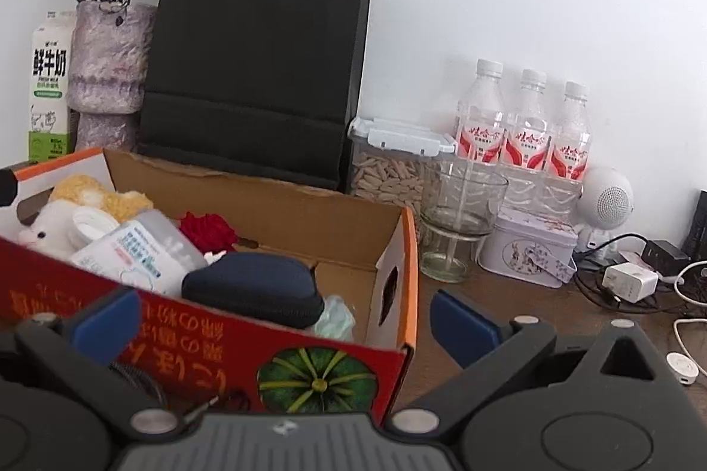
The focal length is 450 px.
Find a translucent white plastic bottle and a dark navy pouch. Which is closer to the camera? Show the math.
Translucent white plastic bottle: at (480, 130), depth ~ 48.5 cm
Dark navy pouch: at (264, 287), depth ~ 21.2 cm
Compare the depths: 21.2 < 48.5
Closer: dark navy pouch
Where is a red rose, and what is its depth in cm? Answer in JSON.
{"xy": [207, 233], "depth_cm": 37.1}
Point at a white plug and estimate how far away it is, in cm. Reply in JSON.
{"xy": [630, 281], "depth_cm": 38.8}
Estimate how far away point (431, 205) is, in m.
0.431
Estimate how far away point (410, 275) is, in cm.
26.2
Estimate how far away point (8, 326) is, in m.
0.252
